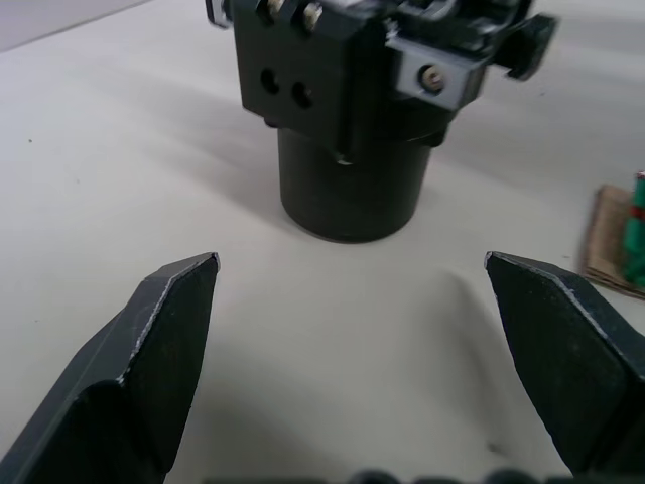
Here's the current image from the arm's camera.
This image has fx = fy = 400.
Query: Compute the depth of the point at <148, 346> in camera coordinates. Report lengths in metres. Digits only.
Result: 0.062
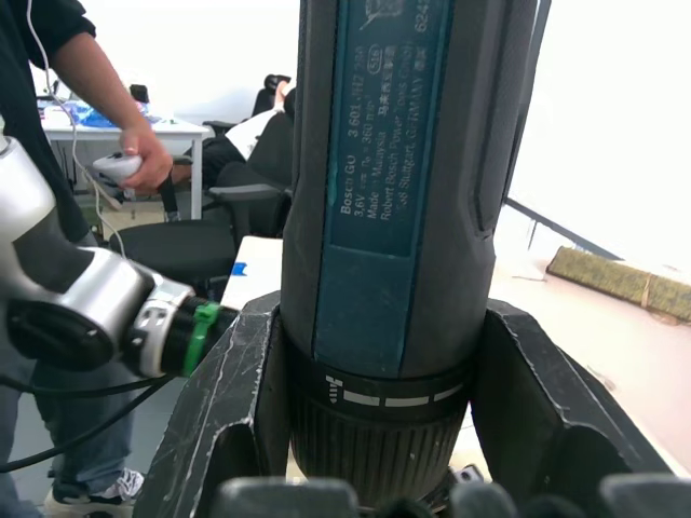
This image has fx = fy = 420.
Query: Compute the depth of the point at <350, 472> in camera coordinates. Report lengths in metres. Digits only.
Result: 0.079
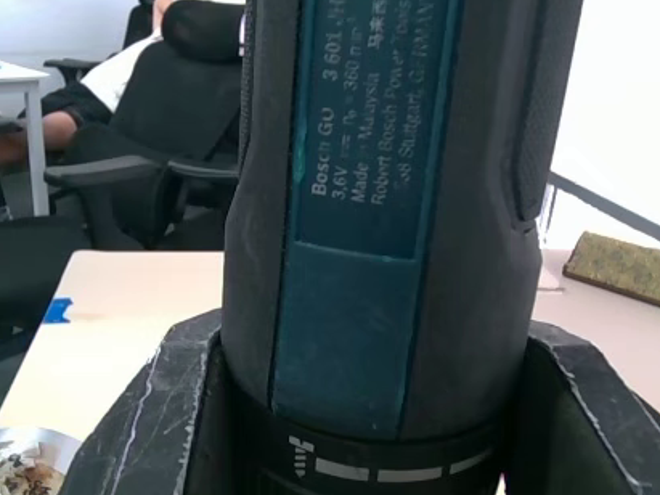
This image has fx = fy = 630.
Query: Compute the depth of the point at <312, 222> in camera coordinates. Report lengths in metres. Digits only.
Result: 0.063
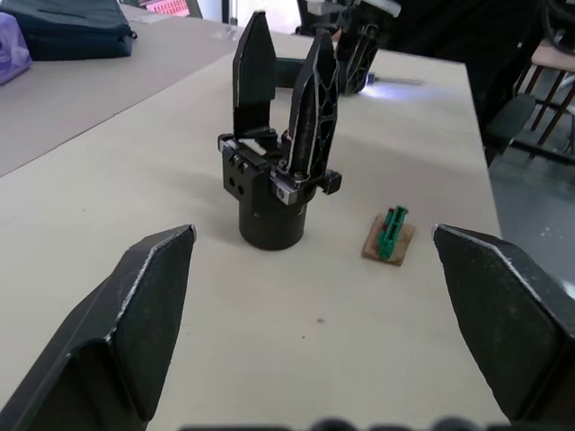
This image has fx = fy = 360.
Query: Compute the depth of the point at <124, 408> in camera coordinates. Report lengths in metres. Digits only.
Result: 0.063
